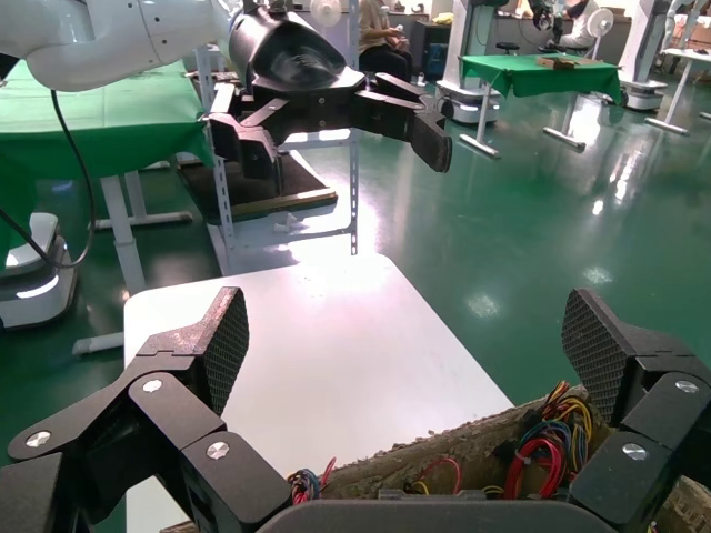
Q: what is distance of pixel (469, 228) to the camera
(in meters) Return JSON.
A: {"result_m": 2.53}
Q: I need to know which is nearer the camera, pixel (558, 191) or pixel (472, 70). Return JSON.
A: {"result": "pixel (558, 191)"}
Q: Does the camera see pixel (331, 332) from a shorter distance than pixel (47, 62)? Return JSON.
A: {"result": false}
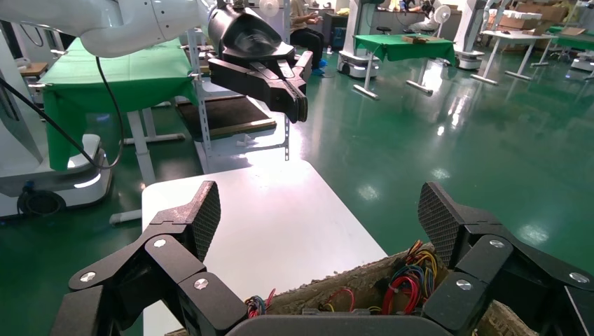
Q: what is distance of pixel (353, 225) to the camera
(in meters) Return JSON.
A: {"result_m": 0.85}
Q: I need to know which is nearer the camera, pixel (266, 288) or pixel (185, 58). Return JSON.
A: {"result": "pixel (266, 288)"}
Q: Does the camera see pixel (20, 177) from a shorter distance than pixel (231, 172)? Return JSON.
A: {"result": false}
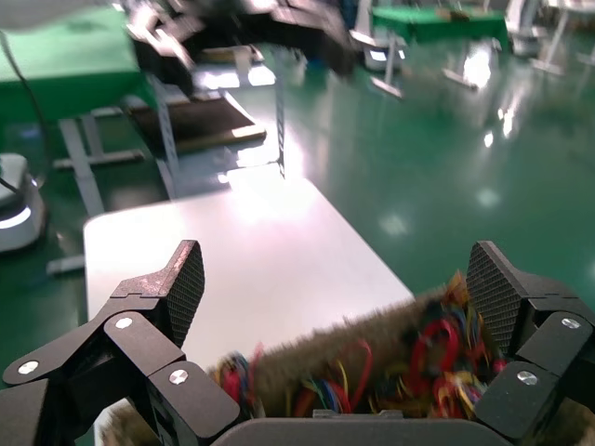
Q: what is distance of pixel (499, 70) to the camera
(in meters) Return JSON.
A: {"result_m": 3.90}
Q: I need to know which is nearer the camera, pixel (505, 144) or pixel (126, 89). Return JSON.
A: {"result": "pixel (126, 89)"}
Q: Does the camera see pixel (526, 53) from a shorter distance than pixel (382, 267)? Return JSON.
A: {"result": false}
